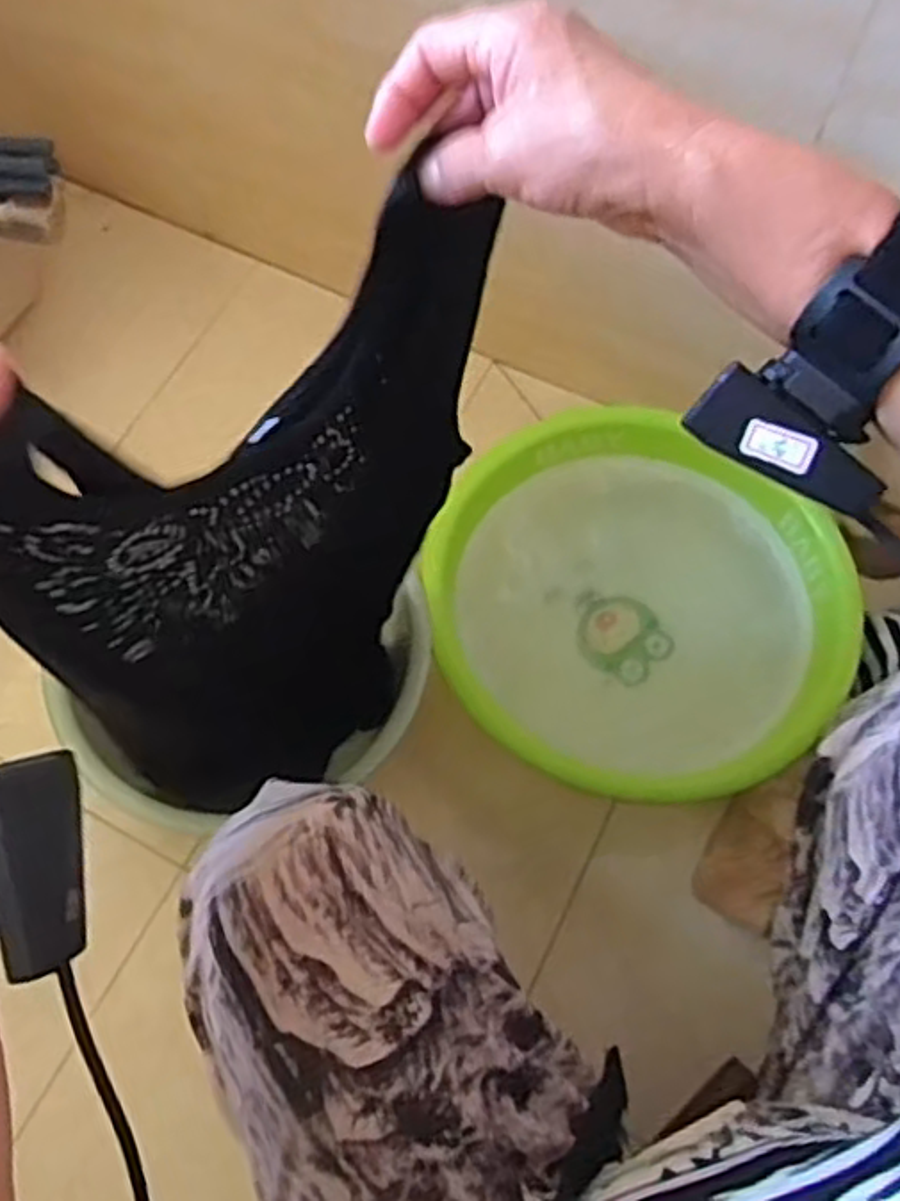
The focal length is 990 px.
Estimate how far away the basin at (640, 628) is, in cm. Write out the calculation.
Endpoints: (425, 603), (862, 603)
Real size ≈ 37.7 cm
Size in pixels = 862 − 425 = 437 px
Distance from the camera = focal length × real size ÷ size in pixels = 990 × 37.7 ÷ 437 = 85.4 cm
